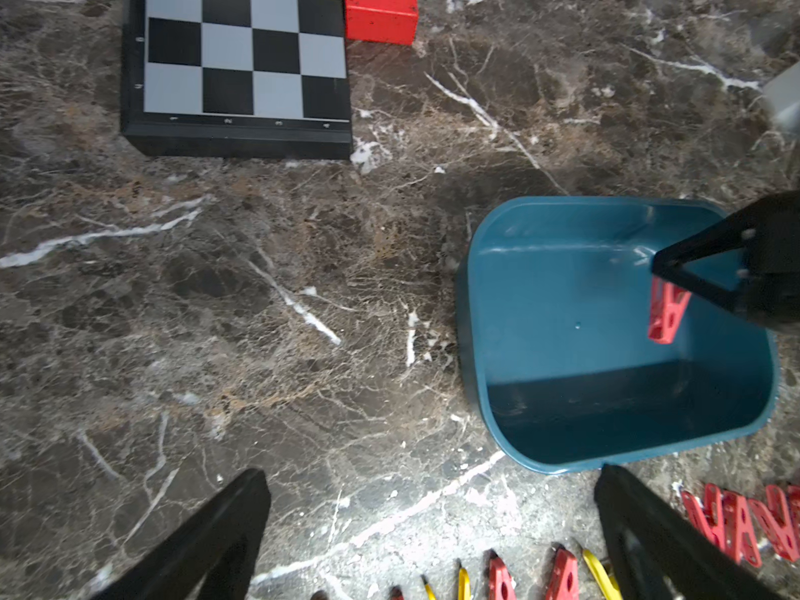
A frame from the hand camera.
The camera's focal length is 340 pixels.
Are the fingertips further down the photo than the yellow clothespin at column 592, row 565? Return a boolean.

False

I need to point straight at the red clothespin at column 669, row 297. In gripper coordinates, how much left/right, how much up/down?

Right 17.4 centimetres / down 2.6 centimetres

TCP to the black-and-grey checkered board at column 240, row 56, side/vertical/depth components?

Left 13.0 centimetres / up 11.7 centimetres / forward 21.6 centimetres

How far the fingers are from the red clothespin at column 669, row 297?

Approx. 23.2 centimetres

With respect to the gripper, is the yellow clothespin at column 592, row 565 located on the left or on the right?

Right

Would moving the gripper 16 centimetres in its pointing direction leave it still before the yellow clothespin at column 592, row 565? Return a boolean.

False

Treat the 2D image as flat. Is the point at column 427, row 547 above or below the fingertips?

Below

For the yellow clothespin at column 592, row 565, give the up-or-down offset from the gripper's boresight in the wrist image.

Down 19.9 centimetres

